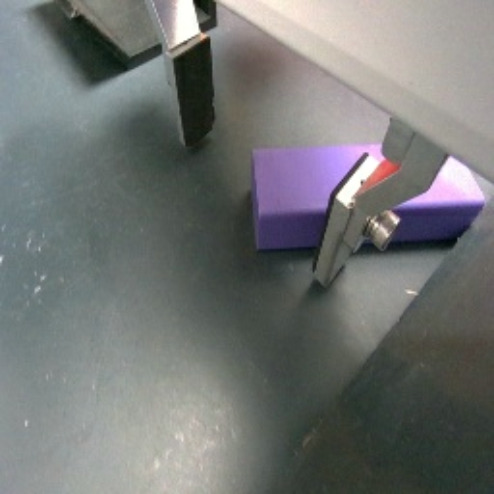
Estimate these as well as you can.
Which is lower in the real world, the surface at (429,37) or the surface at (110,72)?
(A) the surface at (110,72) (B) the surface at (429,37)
(A)

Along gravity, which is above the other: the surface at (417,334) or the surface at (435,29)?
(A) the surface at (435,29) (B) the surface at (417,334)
(A)

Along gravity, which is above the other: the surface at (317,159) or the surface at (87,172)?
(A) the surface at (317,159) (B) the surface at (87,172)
(A)

